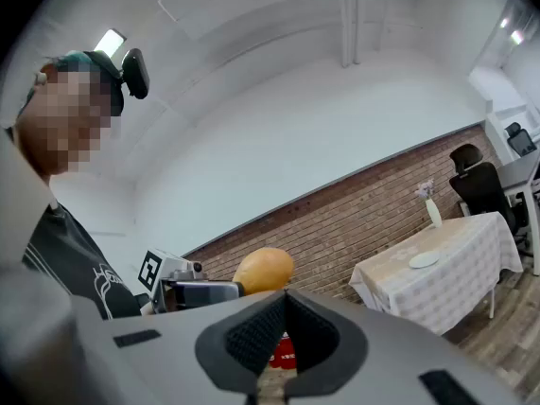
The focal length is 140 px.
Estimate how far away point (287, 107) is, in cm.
130.8
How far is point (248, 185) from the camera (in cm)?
131.3
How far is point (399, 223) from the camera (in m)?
1.093
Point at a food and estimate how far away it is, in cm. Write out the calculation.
Location: (263, 269)
Endpoints: (234, 274), (293, 264)
Size in pixels = √((293 - 234)² + (274 - 264)²) = 60 px
Actual size ≈ 7.8 cm
Distance = focal length × actual size / size in pixels = 140 × 7.8 / 60 = 18.2 cm
